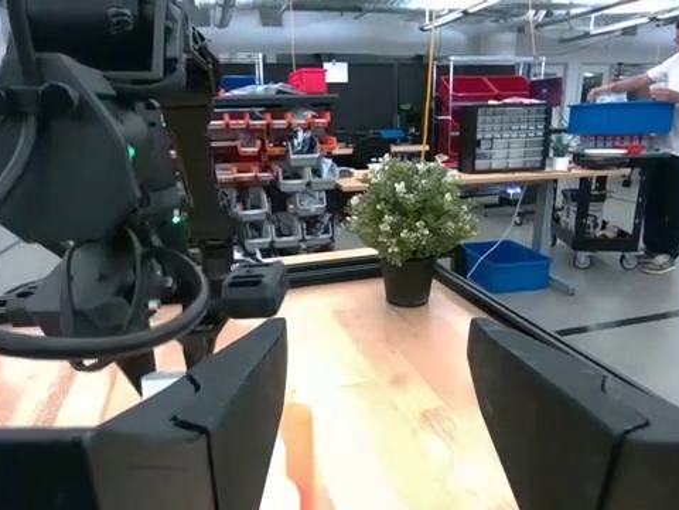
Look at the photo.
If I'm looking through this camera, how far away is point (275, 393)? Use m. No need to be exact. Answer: about 0.09 m
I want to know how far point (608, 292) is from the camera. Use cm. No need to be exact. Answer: about 279 cm
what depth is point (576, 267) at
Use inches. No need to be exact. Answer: about 128 in
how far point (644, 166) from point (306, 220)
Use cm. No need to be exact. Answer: about 214 cm
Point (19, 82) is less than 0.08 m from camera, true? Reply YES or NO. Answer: NO
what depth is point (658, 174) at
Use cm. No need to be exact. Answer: about 292 cm
